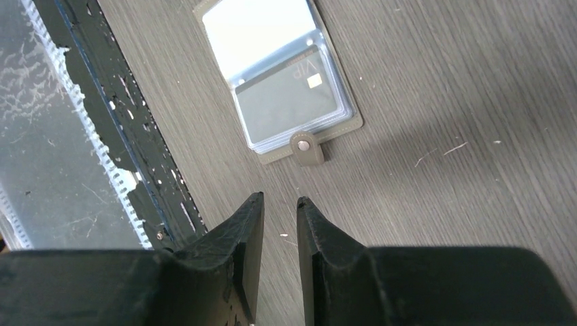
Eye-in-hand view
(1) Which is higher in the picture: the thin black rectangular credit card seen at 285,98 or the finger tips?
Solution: The thin black rectangular credit card seen at 285,98.
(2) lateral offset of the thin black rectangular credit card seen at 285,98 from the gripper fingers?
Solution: 4 millimetres to the right.
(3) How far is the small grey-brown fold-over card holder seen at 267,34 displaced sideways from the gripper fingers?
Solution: 10 millimetres to the left.
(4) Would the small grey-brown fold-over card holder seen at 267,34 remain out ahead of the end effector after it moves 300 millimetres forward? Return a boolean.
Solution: False
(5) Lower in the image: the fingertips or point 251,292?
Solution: Point 251,292.
